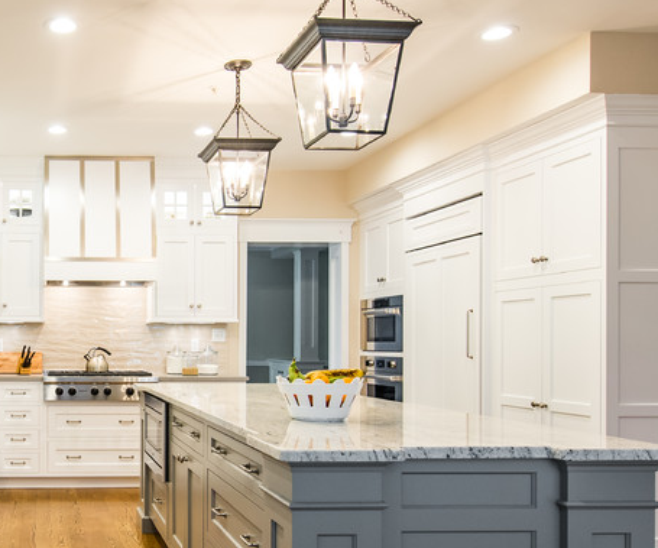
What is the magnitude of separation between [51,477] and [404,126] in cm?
370

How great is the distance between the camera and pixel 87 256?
7253 millimetres

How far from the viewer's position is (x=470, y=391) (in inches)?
230

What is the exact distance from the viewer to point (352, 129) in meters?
2.89

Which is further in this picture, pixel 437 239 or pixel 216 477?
pixel 437 239

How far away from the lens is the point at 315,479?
6.89ft

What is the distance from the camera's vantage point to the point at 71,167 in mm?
7272

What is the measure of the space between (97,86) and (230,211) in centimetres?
129

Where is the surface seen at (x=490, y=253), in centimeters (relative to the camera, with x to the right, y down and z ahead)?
(96, -11, 566)

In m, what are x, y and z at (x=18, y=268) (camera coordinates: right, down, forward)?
(-2.48, -0.04, 7.19)

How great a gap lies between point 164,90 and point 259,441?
3.64 meters

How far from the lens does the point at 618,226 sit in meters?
4.57

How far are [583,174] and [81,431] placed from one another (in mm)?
4144

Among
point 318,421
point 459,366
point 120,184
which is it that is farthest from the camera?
point 120,184

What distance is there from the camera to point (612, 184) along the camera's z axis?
4.57 meters

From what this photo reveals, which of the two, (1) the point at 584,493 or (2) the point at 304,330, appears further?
(2) the point at 304,330

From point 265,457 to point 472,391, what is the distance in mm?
3607

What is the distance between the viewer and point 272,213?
800 cm

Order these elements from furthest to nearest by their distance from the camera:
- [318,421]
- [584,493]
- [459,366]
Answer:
[459,366] > [318,421] > [584,493]

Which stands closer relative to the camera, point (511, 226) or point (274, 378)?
point (511, 226)

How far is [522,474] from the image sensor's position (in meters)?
2.23

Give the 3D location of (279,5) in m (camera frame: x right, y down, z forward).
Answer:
(-0.23, -1.17, 4.15)

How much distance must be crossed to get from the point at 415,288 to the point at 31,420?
10.0 ft
